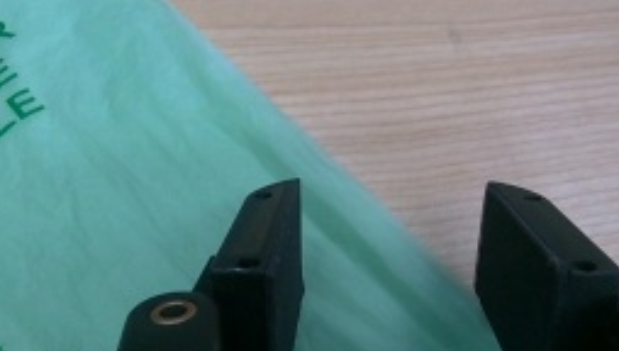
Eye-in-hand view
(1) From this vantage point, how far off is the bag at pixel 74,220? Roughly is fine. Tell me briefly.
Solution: The depth is 119 millimeters.
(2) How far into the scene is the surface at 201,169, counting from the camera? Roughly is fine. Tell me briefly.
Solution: About 125 millimeters from the camera.
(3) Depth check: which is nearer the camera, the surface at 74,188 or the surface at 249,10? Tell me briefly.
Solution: The surface at 74,188.
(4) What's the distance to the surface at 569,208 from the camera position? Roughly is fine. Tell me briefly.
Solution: 117 millimeters.
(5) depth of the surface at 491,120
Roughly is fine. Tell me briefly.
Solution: Estimated at 129 millimeters.
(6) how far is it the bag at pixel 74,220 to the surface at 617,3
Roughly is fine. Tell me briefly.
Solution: Estimated: 154 millimeters.
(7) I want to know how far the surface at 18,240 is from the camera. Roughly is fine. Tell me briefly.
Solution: It's roughly 118 millimeters from the lens.
